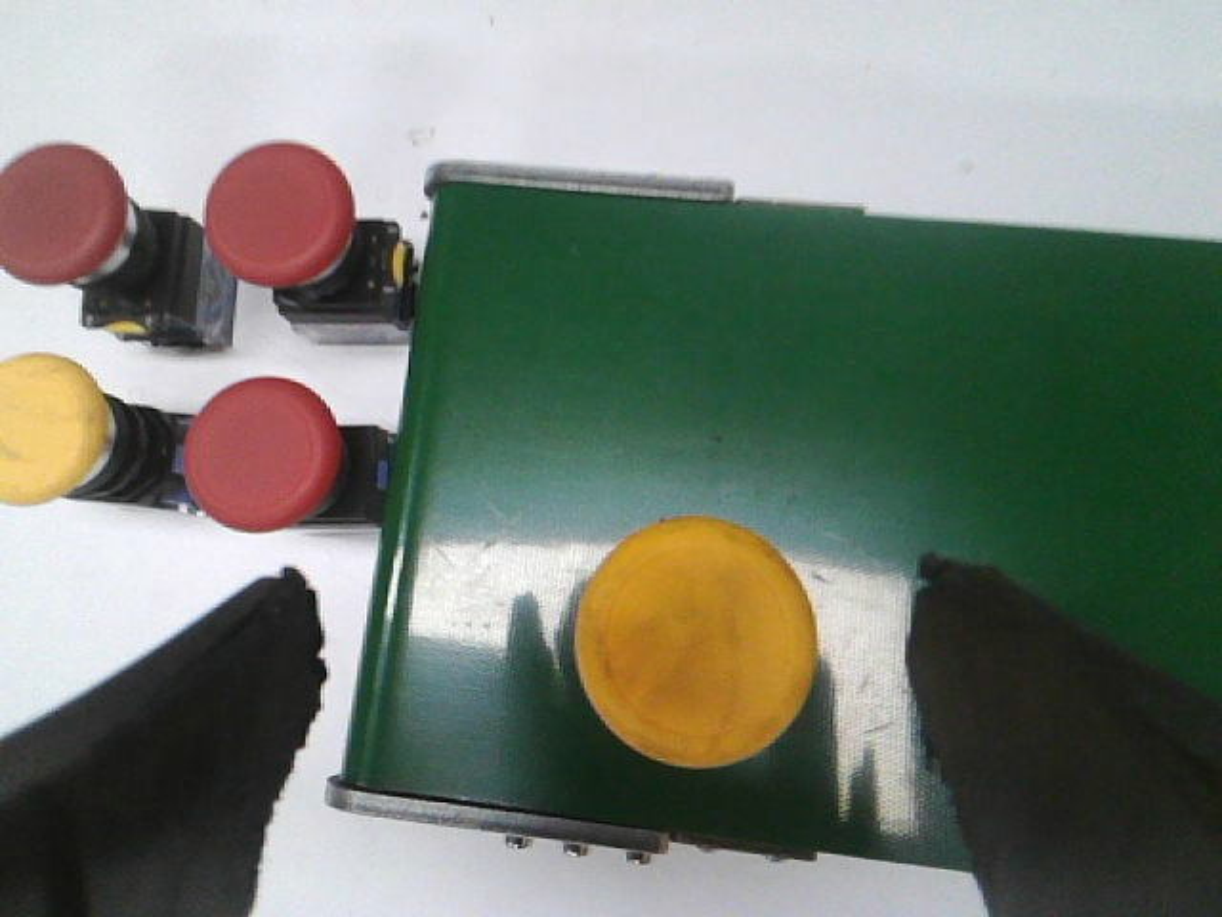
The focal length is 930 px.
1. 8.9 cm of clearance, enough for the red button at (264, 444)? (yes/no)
Yes.
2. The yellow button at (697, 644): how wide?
The width across the yellow button at (697, 644) works out to 4.0 cm.
